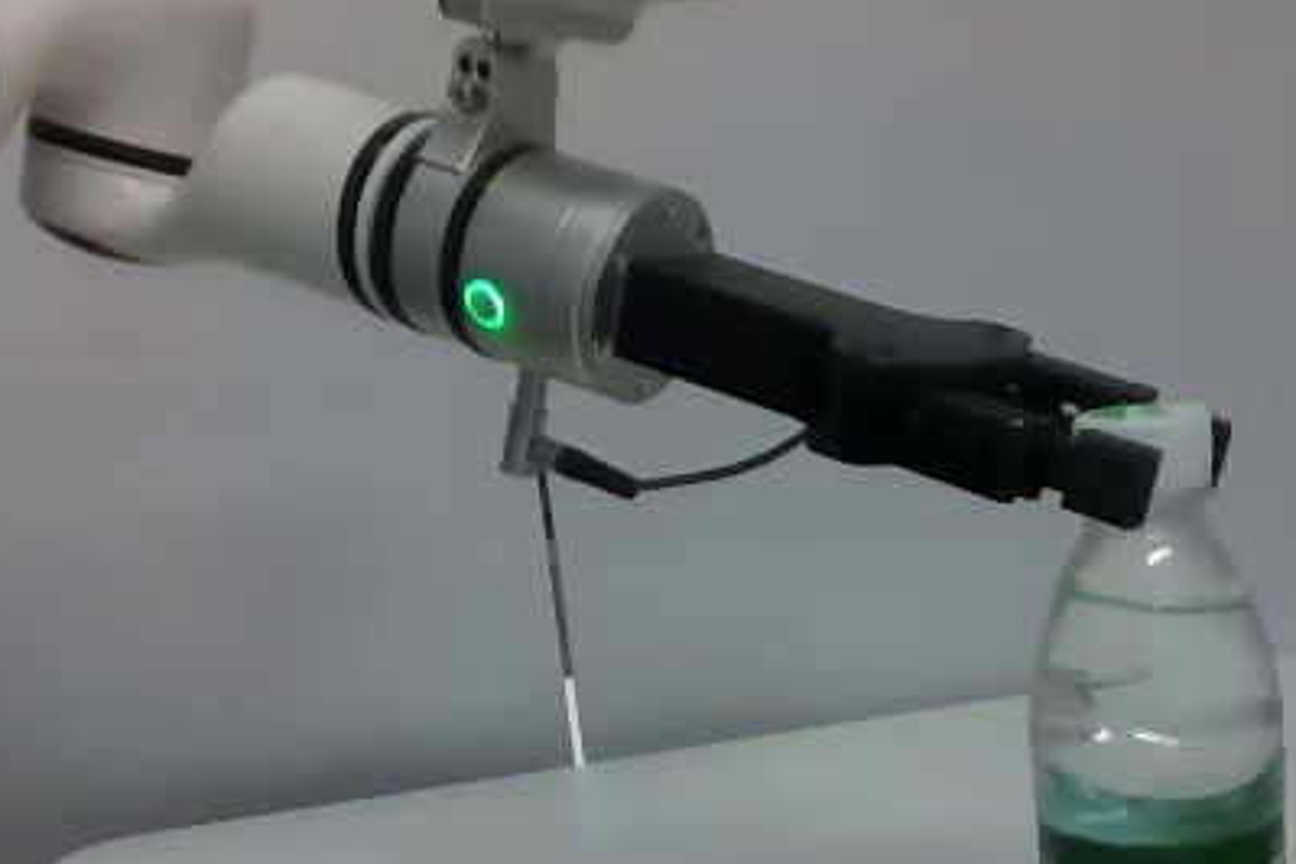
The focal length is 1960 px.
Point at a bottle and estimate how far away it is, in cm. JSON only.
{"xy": [1157, 709], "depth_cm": 45.0}
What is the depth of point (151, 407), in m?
0.792
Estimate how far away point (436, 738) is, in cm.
85.4
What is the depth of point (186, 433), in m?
0.797
